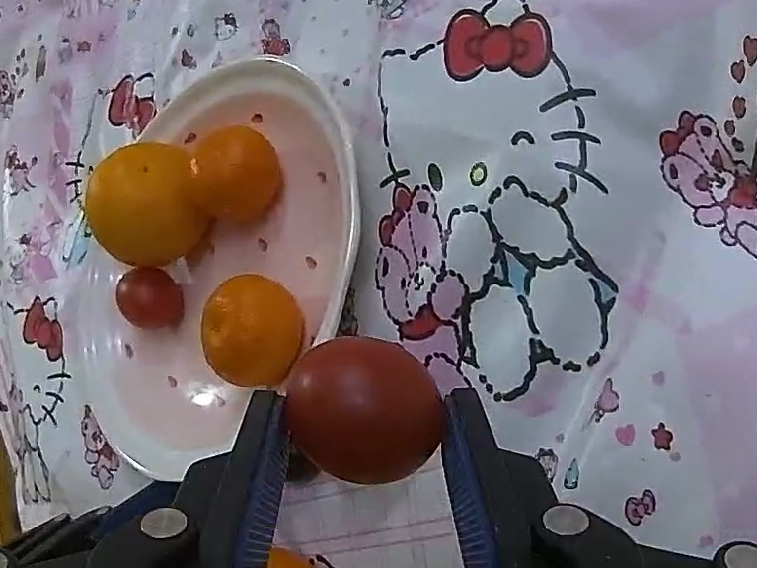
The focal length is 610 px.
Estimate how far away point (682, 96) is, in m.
0.17
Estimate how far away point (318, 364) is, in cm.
11.9
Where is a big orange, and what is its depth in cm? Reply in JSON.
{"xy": [139, 209], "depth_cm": 27.3}
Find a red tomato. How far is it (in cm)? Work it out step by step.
Position in the image: (150, 298)
Edges: (150, 267), (150, 329)
Apparent size = 329 − 267 = 62 px
True size ≈ 3.1 cm
Depth = focal length × true size ÷ apparent size = 610 × 3.1 ÷ 62 = 30.5 cm
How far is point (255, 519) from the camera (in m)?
0.08
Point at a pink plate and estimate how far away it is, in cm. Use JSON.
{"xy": [161, 406], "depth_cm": 28.3}
